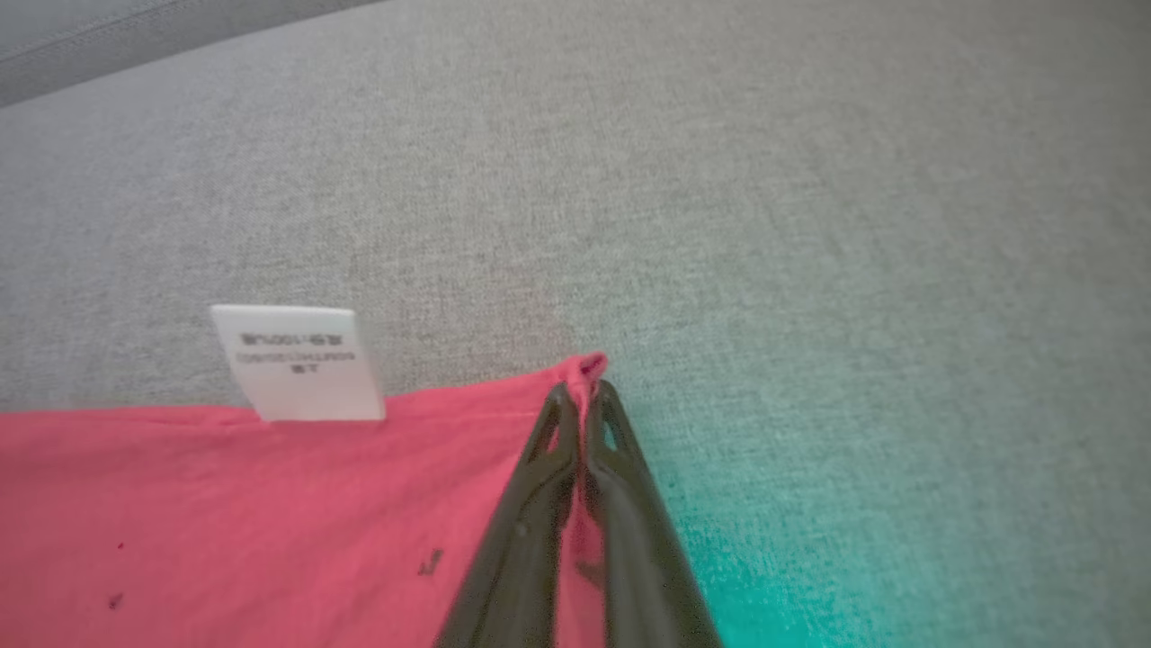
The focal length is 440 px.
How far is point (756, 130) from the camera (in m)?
0.140
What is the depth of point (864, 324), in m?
0.112
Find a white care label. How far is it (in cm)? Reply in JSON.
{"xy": [297, 360], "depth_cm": 9.1}
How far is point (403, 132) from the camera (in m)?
0.149
